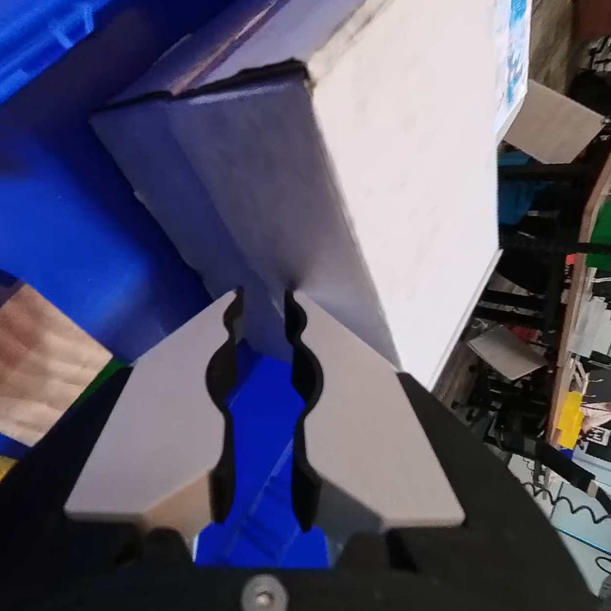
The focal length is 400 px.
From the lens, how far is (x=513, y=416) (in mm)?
3336

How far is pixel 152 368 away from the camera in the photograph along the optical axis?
0.090m

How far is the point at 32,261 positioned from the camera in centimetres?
14.2

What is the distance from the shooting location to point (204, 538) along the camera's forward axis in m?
0.195

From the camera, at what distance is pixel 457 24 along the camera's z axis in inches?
5.17

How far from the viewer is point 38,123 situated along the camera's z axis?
5.36 inches

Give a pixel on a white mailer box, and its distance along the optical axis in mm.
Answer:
[382, 161], 115 mm

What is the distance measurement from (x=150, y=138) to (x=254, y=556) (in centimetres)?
19.2

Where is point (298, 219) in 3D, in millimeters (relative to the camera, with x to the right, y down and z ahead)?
(-3, -25, 120)

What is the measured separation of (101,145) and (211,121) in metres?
0.073

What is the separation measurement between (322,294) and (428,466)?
79 mm

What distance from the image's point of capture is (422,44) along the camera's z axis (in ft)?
0.386

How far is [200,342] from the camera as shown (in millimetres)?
100

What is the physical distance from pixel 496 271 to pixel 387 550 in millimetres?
3366

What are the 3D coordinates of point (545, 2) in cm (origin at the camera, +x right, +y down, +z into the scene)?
(152.0, -194.6, 286.6)

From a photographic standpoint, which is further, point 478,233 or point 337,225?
point 478,233
